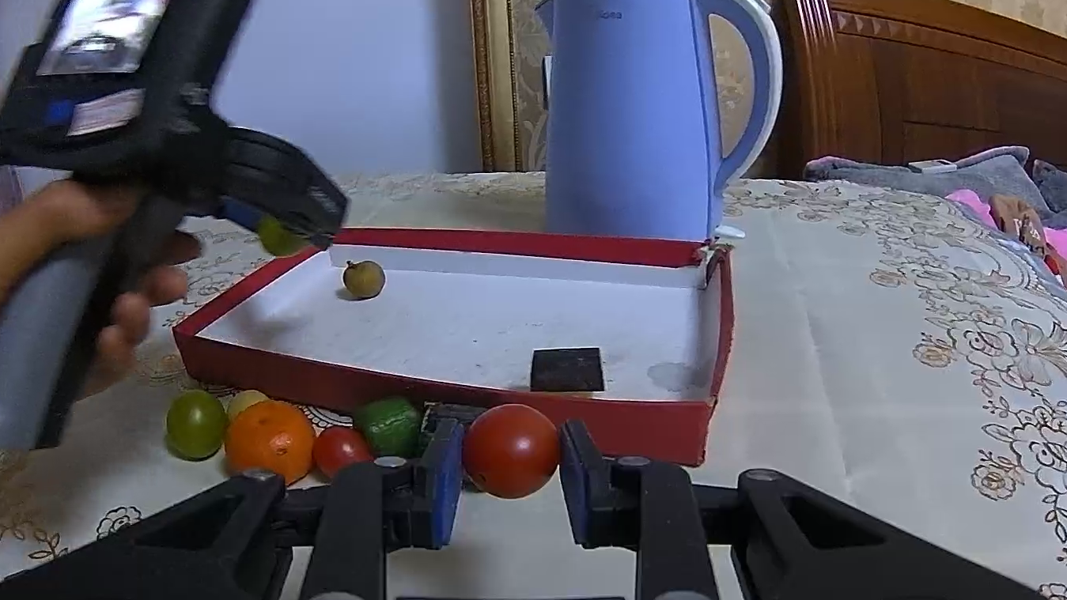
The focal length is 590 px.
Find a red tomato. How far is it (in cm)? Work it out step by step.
Pixel: (509, 445)
Edge pixels: (510, 404), (510, 498)
Apparent span = 498 - 404 = 94 px
True span ≈ 2.2 cm
Distance from the camera = focal length × true span / apparent span = 590 × 2.2 / 94 = 13.8 cm
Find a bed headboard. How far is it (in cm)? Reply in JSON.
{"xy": [892, 74], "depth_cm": 102.7}
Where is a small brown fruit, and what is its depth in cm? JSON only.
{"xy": [365, 277], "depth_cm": 41.6}
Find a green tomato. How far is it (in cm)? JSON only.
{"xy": [198, 416], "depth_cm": 26.2}
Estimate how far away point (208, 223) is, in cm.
67.0
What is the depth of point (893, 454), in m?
0.236
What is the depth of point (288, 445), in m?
0.245
